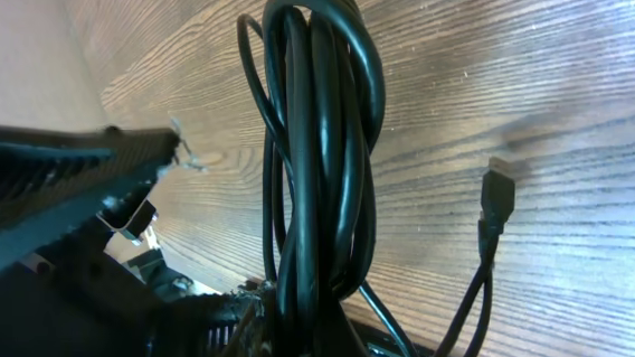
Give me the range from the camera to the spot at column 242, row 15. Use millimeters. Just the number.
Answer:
341
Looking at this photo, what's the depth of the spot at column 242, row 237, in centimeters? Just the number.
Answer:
52.4
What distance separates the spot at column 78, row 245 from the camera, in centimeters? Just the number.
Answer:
14.4
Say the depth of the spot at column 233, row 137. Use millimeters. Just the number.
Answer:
440
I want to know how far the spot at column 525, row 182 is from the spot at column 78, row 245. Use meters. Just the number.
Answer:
0.238
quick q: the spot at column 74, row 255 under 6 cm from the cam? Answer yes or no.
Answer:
No
